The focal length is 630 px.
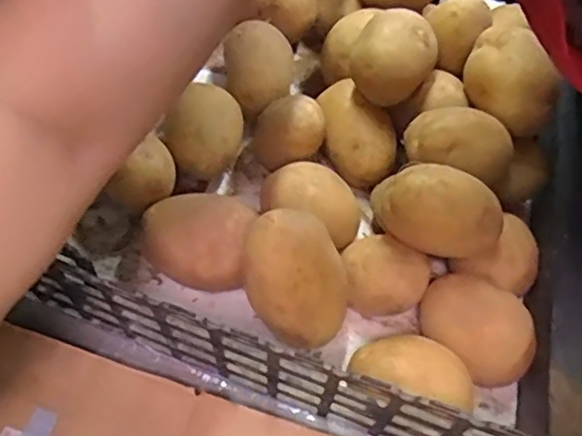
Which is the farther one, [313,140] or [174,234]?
[313,140]

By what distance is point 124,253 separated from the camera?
51.4 centimetres

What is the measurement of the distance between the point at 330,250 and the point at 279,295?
0.152ft

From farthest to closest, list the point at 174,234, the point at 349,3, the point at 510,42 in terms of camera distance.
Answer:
the point at 349,3
the point at 510,42
the point at 174,234

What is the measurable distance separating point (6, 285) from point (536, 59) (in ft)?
1.363

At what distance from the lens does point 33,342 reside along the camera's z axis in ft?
1.401

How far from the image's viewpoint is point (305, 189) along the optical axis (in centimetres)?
47.1

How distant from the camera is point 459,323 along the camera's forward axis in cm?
43.4

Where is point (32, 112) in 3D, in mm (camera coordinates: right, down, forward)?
(-106, -43, 256)

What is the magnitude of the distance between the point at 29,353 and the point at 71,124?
0.718 ft

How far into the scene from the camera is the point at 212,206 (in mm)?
473

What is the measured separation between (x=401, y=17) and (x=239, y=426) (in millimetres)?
346

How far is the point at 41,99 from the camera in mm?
255

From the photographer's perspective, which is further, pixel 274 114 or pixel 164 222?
pixel 274 114

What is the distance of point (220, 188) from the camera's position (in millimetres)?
556

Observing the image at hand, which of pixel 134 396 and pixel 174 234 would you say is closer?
pixel 134 396

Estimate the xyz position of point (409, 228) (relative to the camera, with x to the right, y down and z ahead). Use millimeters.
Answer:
(85, 7, 450)

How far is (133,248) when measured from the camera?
20.40 inches

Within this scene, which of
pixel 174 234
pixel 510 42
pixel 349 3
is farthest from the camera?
pixel 349 3

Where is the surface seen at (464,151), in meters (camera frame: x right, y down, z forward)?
(0.130, -0.049, 0.471)

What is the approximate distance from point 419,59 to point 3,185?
362mm

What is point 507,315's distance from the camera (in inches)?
17.08

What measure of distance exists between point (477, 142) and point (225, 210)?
7.76 inches
